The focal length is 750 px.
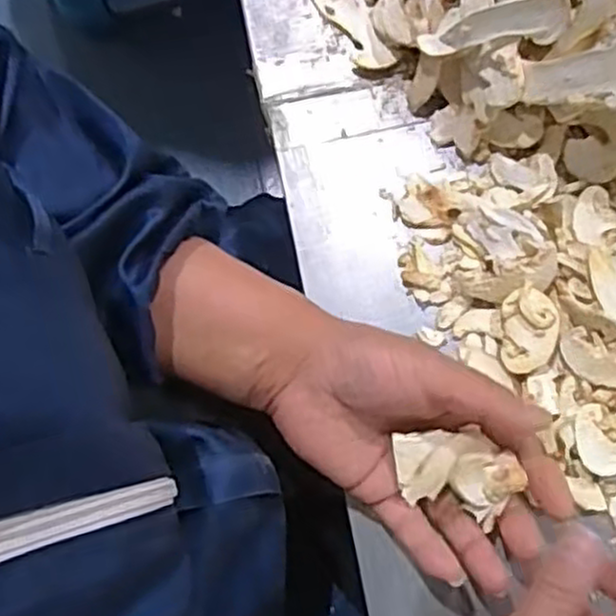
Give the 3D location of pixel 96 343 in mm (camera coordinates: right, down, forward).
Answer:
(-76, 12, 290)

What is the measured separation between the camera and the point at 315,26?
1.533 ft

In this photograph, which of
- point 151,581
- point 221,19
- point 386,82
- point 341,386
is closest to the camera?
point 151,581

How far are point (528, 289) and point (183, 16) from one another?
1.081 m

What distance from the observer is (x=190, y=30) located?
52.44 inches

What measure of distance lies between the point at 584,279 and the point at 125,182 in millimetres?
244

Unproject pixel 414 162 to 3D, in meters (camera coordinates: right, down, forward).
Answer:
(0.065, -0.089, 0.445)

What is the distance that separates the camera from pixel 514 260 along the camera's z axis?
40.6 cm

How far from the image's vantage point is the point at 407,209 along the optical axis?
1.427 feet

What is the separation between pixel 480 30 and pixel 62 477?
29.3cm

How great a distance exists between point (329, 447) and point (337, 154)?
0.179 m

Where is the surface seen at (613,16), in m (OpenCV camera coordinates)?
(0.150, -0.144, 0.345)

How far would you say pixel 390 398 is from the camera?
14.15 inches

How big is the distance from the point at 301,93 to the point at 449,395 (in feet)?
0.728

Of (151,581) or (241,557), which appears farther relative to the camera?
(241,557)

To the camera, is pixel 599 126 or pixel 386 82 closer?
pixel 599 126

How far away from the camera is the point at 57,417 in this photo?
0.258 meters

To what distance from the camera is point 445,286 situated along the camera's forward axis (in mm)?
425

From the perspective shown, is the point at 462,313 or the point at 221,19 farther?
the point at 221,19

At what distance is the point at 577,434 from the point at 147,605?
0.792ft

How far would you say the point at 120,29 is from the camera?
1331 millimetres

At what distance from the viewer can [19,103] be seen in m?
0.376

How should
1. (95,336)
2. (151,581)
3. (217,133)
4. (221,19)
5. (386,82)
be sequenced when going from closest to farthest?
(151,581) → (95,336) → (386,82) → (221,19) → (217,133)
